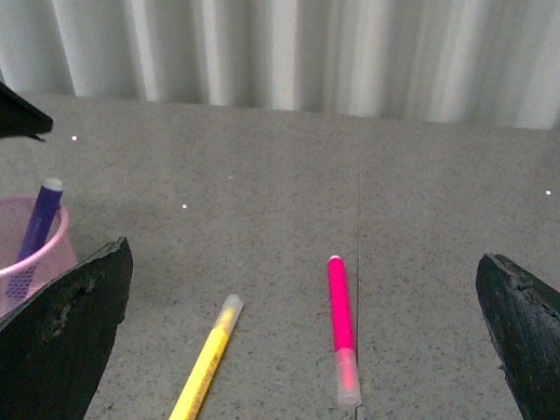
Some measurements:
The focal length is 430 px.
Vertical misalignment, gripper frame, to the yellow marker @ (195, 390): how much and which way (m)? Offset is 0.207 m down.
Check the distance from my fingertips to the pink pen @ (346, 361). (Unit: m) Around 0.248 m, I'd say.
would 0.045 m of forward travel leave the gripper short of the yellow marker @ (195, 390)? yes
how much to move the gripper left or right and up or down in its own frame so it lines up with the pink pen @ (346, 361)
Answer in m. Shift 0.047 m to the right and 0.210 m down.
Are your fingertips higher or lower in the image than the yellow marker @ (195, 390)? In the image, the fingertips appear higher than the yellow marker @ (195, 390).
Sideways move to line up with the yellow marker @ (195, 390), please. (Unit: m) 0.059 m to the left, more or less.
